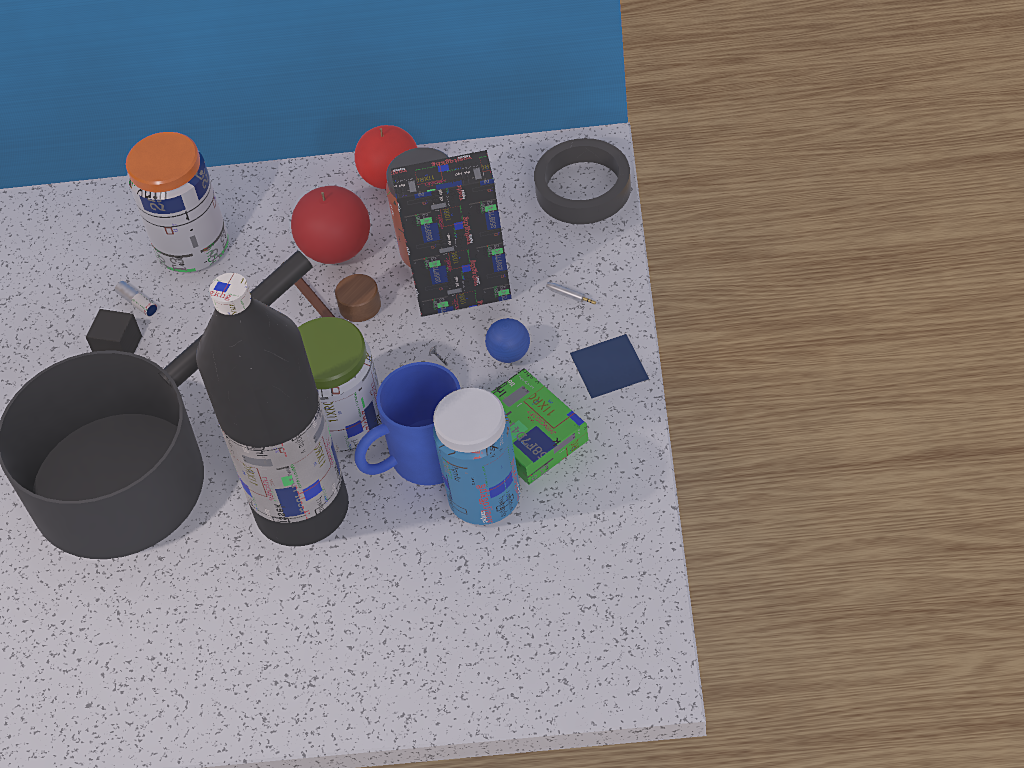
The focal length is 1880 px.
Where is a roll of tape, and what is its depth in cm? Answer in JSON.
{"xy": [588, 206], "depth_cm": 188.1}
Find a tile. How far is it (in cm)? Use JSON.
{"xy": [609, 366], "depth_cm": 178.3}
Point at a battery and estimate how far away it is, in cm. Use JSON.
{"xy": [136, 298], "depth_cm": 187.9}
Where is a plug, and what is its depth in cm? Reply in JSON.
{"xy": [568, 292], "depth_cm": 183.6}
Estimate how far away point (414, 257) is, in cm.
177.6
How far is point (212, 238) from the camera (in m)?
1.887
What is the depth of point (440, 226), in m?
1.750
